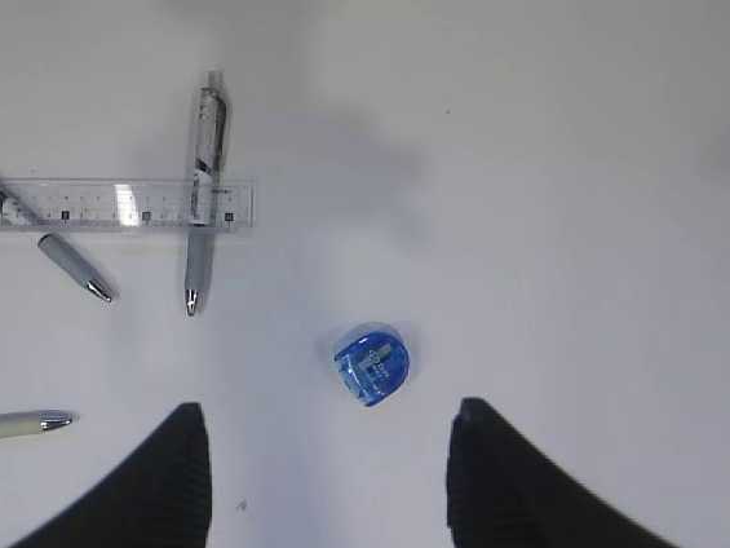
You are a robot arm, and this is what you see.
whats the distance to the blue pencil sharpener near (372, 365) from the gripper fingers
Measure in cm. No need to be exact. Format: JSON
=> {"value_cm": 24}
